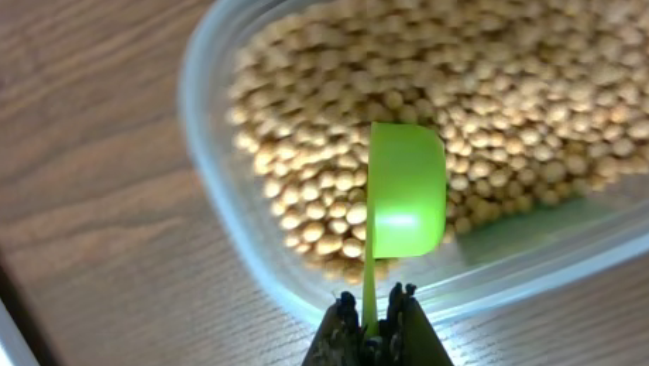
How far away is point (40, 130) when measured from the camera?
225mm

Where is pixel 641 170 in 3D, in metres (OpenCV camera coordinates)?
(0.104, -0.004, 0.141)

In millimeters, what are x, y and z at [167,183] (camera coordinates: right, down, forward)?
(-73, 0, 221)

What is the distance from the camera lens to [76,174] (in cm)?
22.7

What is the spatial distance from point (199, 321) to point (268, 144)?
0.404 ft

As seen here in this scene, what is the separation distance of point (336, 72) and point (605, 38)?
86mm

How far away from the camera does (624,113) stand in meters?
0.141

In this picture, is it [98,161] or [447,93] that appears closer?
[447,93]

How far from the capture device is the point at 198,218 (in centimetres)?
22.3

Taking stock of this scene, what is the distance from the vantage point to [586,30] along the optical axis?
0.449 ft

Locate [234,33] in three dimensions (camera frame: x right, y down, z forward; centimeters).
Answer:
(-2.6, -4.4, 13.5)

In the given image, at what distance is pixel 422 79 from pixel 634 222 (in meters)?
0.078

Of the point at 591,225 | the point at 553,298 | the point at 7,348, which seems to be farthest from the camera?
the point at 7,348

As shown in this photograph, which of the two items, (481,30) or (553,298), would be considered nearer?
(481,30)

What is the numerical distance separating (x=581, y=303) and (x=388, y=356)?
0.570 feet

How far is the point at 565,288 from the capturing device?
0.671 ft

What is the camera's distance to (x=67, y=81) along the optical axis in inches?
8.61

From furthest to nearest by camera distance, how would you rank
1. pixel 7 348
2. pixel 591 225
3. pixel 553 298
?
pixel 7 348 > pixel 553 298 > pixel 591 225

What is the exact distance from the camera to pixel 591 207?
0.142 m

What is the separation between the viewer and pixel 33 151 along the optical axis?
0.228 m

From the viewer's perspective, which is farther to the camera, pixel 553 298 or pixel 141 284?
pixel 141 284

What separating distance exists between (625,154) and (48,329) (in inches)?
10.81

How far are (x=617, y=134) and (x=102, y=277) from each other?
0.769 feet
